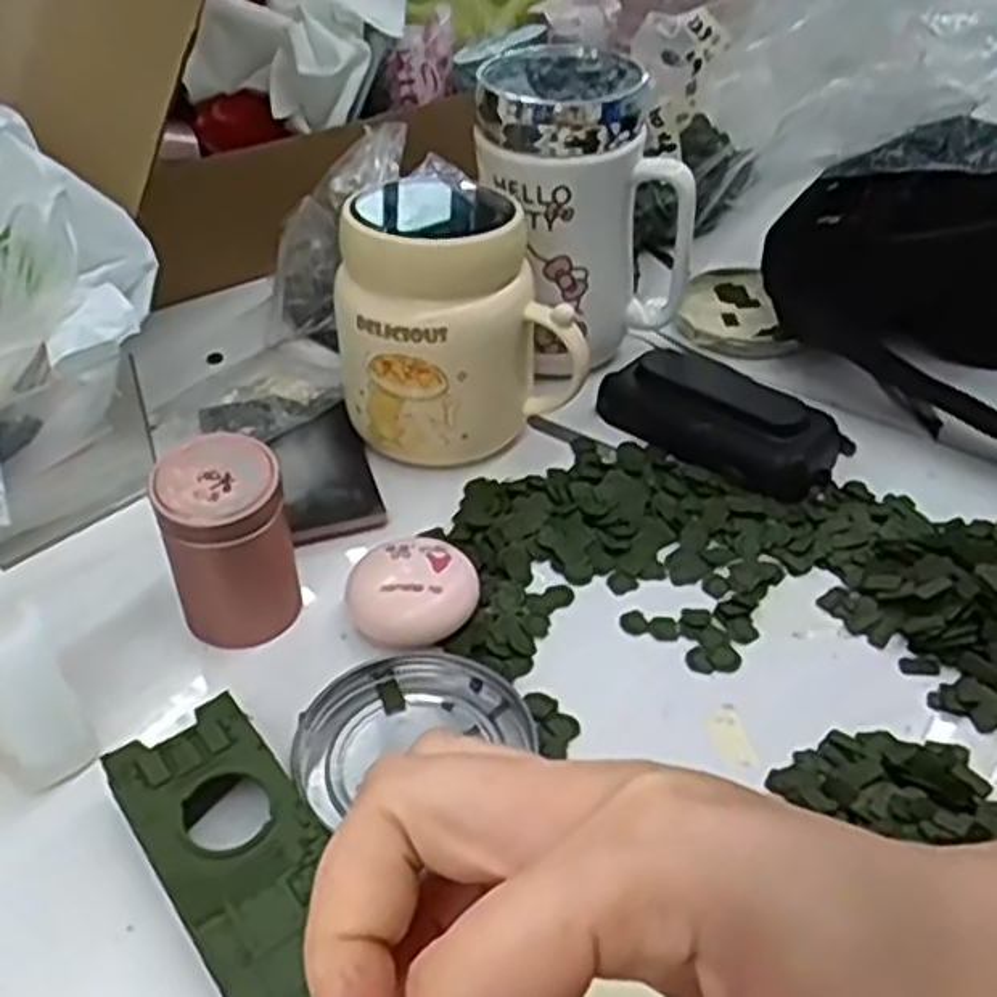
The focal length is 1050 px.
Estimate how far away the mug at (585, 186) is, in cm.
49.6
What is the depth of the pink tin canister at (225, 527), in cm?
38.6
